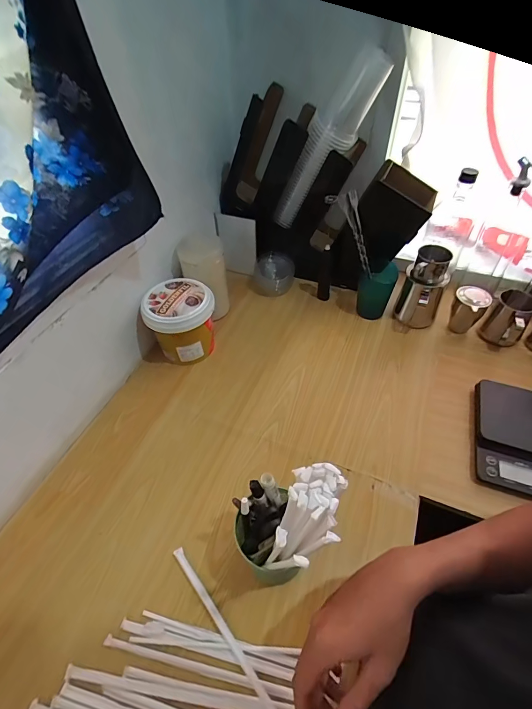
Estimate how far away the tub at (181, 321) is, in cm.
70.3
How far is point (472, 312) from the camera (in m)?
0.694
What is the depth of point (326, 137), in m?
0.637
